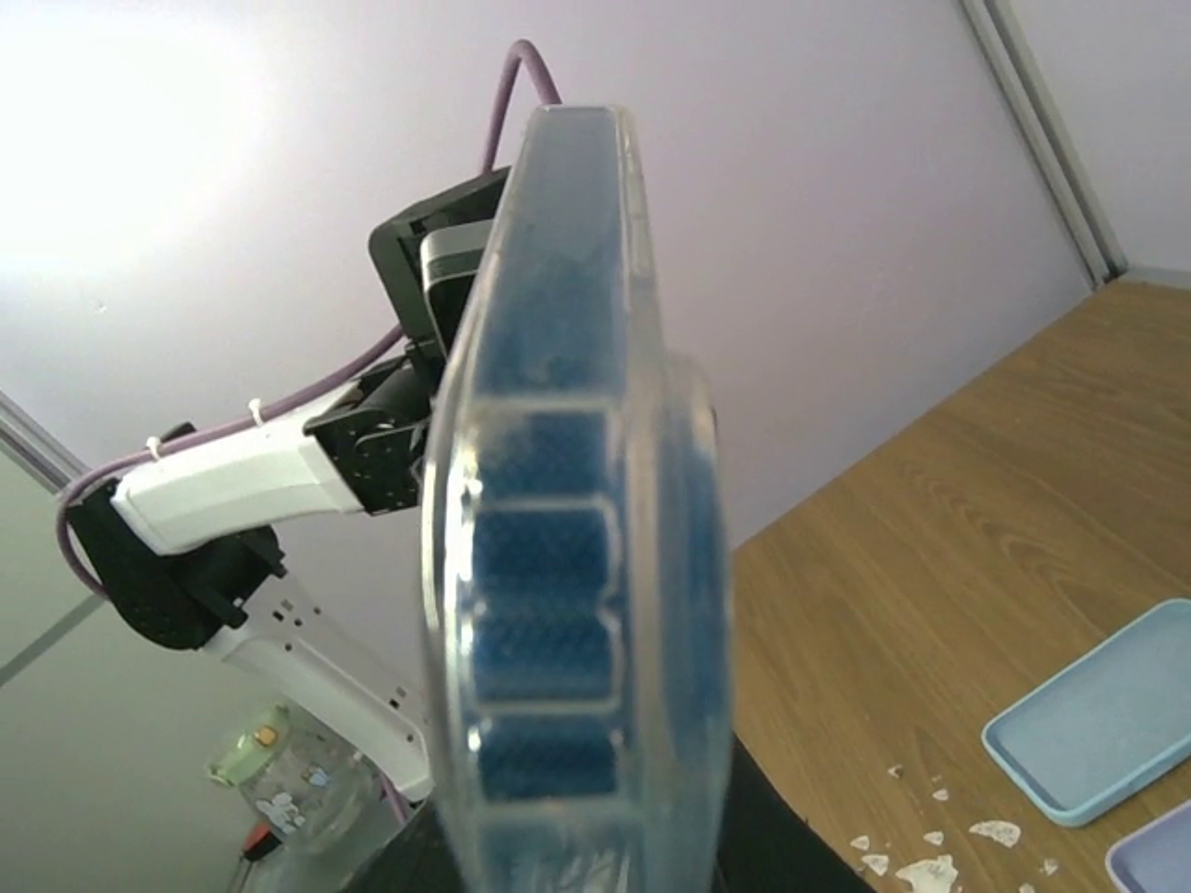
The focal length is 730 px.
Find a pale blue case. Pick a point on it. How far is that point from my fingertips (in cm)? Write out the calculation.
Where the fingertips would meet: at (602, 699), depth ~ 9.6 cm
Pale blue case: at (1102, 730), depth ~ 41.1 cm
Forward = object depth - fingertip depth = 41.1 - 9.6 = 31.5 cm
Right of the fingertips ~ 28.7 cm
Down from the fingertips ~ 12.7 cm
Total distance = sqrt(forward**2 + right**2 + down**2) = sqrt(31.5**2 + 28.7**2 + 12.7**2) = 44.5 cm
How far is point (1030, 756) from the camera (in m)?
0.426
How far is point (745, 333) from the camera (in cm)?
79.0
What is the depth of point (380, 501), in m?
0.359
